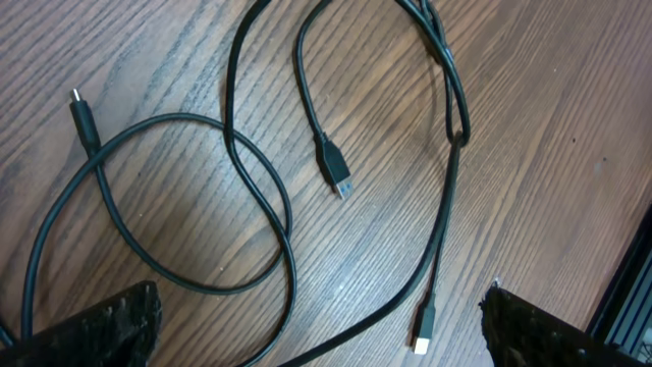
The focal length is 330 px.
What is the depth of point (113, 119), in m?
0.186
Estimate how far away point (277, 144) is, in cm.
22.1
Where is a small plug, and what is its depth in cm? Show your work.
Location: (79, 110)
Opposite edges: (73, 89), (94, 153)
Span in the image = √((94 − 73)² + (153 − 89)²) = 67 px
Physical span ≈ 3.6 cm
Depth = focal length × physical span ÷ span in the image = 330 × 3.6 ÷ 67 = 17.7 cm
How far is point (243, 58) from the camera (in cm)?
21.0
